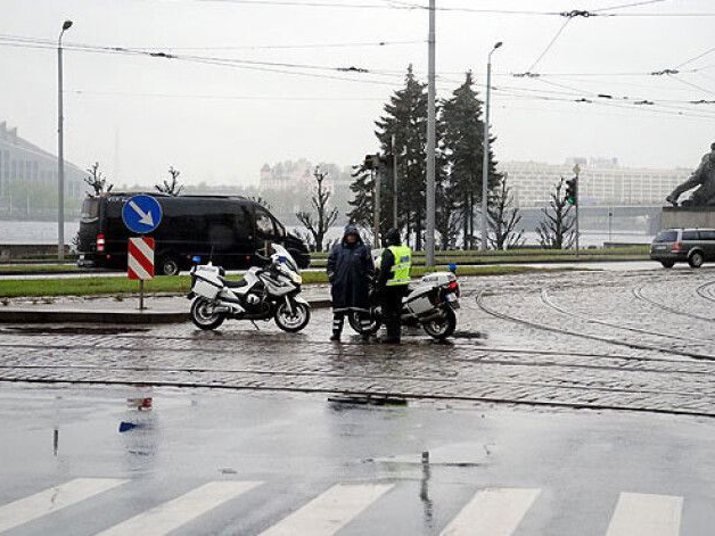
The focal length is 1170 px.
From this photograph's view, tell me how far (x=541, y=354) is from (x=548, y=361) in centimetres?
76

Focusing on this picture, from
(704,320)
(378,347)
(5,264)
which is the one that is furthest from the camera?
(5,264)

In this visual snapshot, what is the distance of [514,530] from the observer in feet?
19.0

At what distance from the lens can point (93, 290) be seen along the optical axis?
2491 centimetres

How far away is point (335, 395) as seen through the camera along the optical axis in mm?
10712

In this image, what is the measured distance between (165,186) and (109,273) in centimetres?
3323

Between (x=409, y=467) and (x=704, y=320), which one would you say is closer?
(x=409, y=467)

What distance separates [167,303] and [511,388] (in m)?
11.5

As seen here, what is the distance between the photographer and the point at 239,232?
38.3 metres

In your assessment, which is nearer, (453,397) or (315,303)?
(453,397)

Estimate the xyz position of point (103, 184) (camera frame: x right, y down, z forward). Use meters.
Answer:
(-14.73, -4.81, 67.75)

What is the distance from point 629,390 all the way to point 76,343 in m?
7.66

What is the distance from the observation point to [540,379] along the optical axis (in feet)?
39.2

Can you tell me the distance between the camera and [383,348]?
15085 mm

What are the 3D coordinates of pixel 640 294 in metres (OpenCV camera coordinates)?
(6.49, 0.60, 26.79)

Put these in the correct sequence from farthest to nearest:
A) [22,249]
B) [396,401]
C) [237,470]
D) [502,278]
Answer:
1. [22,249]
2. [502,278]
3. [396,401]
4. [237,470]

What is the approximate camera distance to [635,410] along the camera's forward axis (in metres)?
9.92

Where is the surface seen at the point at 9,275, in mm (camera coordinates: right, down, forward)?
(-10161, 233, 34196)

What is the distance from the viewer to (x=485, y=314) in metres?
20.8

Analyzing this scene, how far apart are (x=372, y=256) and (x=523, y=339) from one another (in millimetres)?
2473

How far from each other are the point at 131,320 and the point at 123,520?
42.6 feet

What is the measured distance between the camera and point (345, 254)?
1592cm

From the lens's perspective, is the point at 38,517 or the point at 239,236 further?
the point at 239,236
